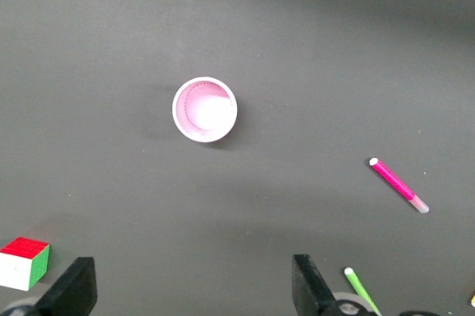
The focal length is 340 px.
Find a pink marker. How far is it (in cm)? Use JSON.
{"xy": [399, 185], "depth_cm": 55.8}
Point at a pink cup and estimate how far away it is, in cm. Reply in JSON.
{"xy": [206, 108], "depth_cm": 55.1}
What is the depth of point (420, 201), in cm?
56.7
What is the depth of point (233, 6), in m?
0.534
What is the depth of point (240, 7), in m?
0.534
